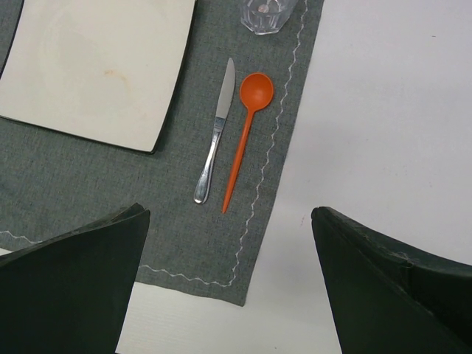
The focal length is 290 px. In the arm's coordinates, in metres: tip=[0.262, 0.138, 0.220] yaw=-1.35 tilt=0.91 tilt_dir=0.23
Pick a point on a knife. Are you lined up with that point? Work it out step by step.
Knife: at (202, 189)
Where the gripper would land, going straight down: (233, 197)
Offset right in the image ≈ -0.038 m
Offset up in the image ≈ 0.010 m
Image right, in the arm's axes = (cos(yaw), sin(yaw)) = (cos(-1.35), sin(-1.35)) = (0.219, -0.976)
Image up, in the arm's axes = (-sin(yaw), cos(yaw)) = (0.976, 0.219)
Move = offset right × image right + offset up × image up = -0.038 × (0.219, -0.976) + 0.010 × (0.976, 0.219) = (0.001, 0.039) m
Target = tip + move = (0.262, 0.138) + (0.001, 0.039) = (0.263, 0.177) m
Length of the move = √(0.001² + 0.039²) = 0.039 m
Lined up (within 0.02 m)? 0.039 ≥ 0.02, so no
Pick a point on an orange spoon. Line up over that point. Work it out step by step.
Orange spoon: at (256, 92)
Where the gripper would land, going straight down: (233, 197)
Offset right in the image ≈ 0.028 m
Offset up in the image ≈ 0.130 m
Image right, in the arm's axes = (cos(yaw), sin(yaw)) = (cos(-1.35), sin(-1.35)) = (0.219, -0.976)
Image up, in the arm's axes = (-sin(yaw), cos(yaw)) = (0.976, 0.219)
Move = offset right × image right + offset up × image up = 0.028 × (0.219, -0.976) + 0.130 × (0.976, 0.219) = (0.133, 0.001) m
Target = tip + move = (0.262, 0.138) + (0.133, 0.001) = (0.395, 0.139) m
Length of the move = √(0.133² + 0.001²) = 0.133 m
Lined up before moving (within 0.02 m)? 0.133 ≥ 0.02, so no
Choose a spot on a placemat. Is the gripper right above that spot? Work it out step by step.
Placemat: at (64, 181)
Where the gripper would land, going straight down: (233, 197)
Offset right in the image ≈ -0.212 m
Offset up in the image ≈ 0.019 m
Image right, in the arm's axes = (cos(yaw), sin(yaw)) = (cos(-1.35), sin(-1.35)) = (0.219, -0.976)
Image up, in the arm's axes = (-sin(yaw), cos(yaw)) = (0.976, 0.219)
Move = offset right × image right + offset up × image up = -0.212 × (0.219, -0.976) + 0.019 × (0.976, 0.219) = (-0.028, 0.211) m
Target = tip + move = (0.262, 0.138) + (-0.028, 0.211) = (0.234, 0.349) m
Length of the move = √((-0.028)² + 0.211²) = 0.213 m
Lined up (within 0.02 m)? 0.213 ≥ 0.02, so no
